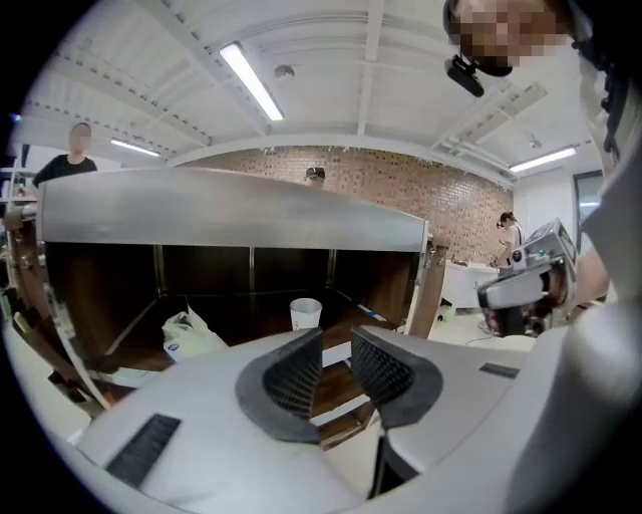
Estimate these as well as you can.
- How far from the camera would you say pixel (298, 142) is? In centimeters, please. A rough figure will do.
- About 211 cm from the camera.
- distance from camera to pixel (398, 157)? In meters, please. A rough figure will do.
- 2.07 m, roughly.
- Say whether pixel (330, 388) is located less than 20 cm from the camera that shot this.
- Nope
